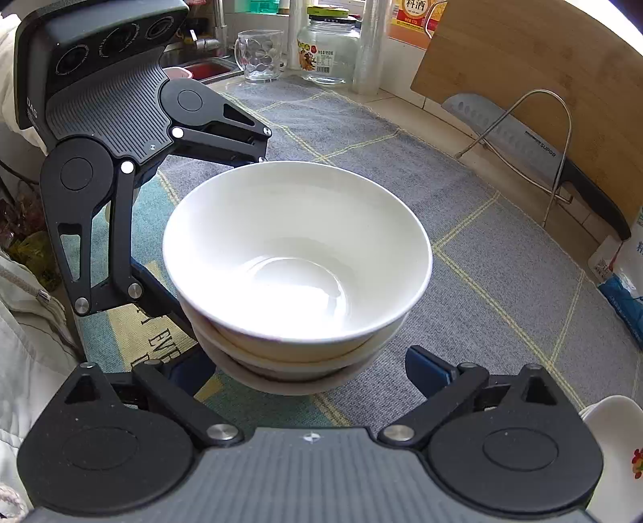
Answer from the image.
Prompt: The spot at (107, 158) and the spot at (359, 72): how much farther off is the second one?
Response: Around 30.0 cm, I think.

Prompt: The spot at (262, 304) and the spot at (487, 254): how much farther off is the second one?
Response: Around 10.6 cm, I think.

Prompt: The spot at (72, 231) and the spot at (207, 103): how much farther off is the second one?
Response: Around 6.2 cm, I think.

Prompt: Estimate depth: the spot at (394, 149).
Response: Approximately 32.9 cm.

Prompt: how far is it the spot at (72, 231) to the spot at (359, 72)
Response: ~48.7 cm

